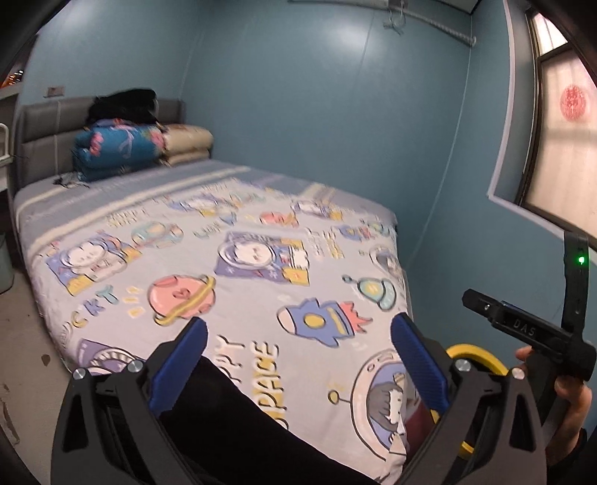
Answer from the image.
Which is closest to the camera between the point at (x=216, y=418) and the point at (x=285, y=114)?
Going with the point at (x=216, y=418).
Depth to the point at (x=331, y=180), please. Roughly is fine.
Its depth is about 179 centimeters.
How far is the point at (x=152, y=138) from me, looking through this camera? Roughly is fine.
That's 120 centimeters.
